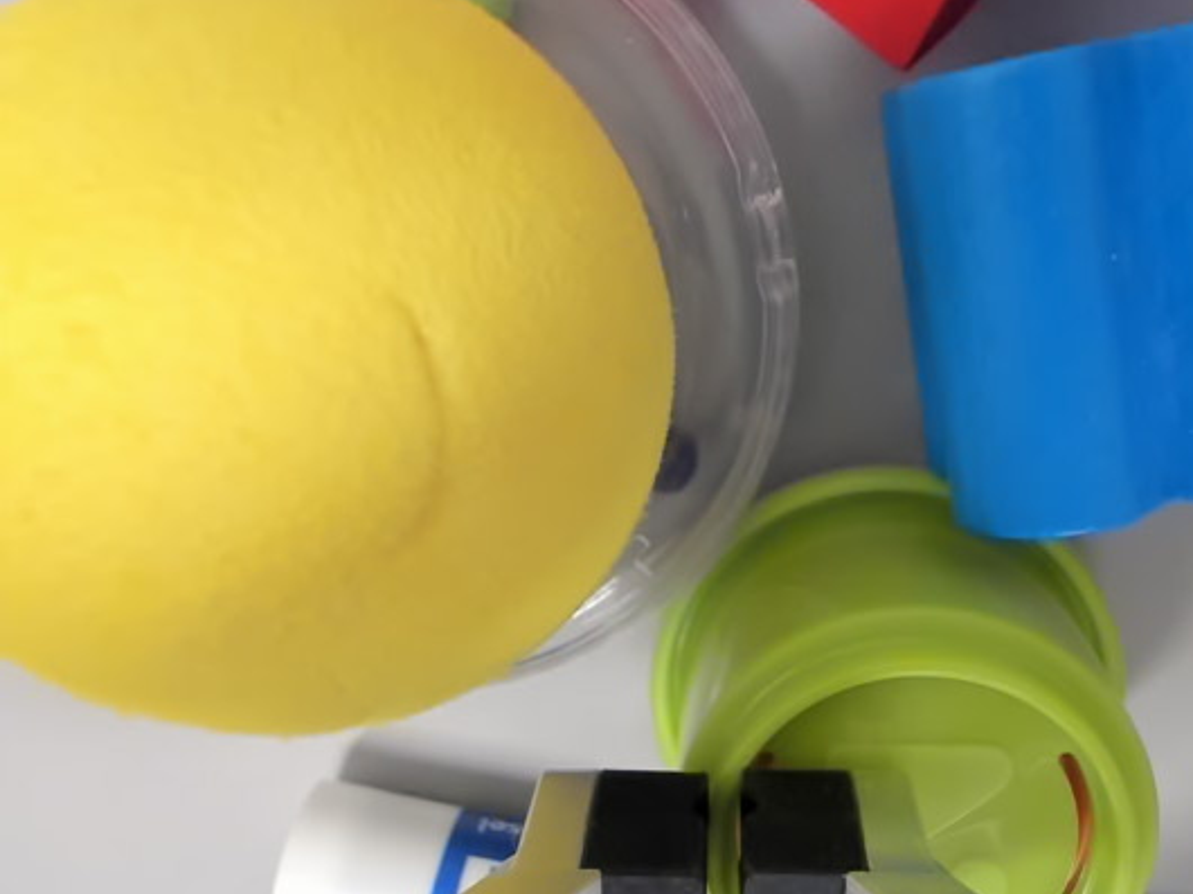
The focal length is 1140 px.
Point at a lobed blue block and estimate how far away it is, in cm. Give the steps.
Location: (1137, 264)
Edges: (1113, 41), (1176, 503)
Apparent size = √((1176 - 1113)² + (503 - 41)²) = 466 px
Actual size ≈ 4.0 cm
Depth = focal length · actual size / apparent size = 1140 · 4.0 / 466 = 9.8 cm
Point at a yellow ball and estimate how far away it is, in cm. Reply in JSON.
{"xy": [293, 343], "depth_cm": 7.2}
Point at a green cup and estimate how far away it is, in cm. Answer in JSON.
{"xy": [903, 681], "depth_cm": 10.6}
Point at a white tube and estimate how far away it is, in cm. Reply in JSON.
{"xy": [370, 861], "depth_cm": 12.9}
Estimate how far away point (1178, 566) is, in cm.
13.9
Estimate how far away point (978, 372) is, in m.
0.099
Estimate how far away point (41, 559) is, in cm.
7.4
